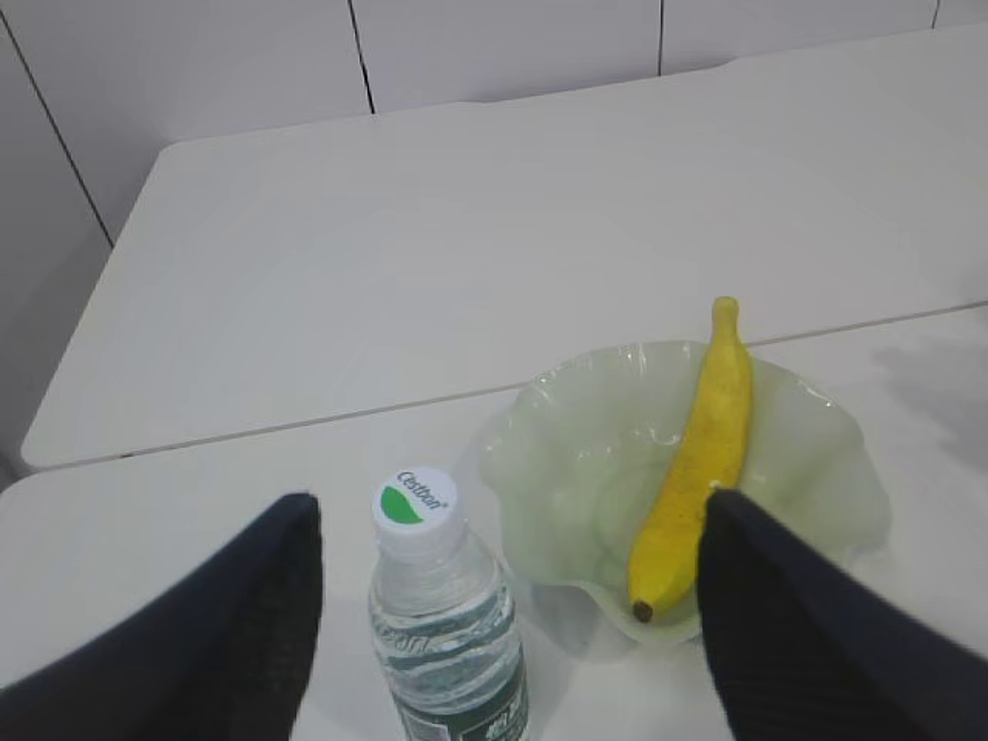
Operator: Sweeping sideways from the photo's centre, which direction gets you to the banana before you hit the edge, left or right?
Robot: right
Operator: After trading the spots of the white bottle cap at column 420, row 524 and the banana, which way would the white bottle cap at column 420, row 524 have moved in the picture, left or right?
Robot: right
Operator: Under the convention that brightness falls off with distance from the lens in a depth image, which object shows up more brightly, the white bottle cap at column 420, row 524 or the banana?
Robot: the white bottle cap
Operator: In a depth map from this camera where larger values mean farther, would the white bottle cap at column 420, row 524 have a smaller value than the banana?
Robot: yes
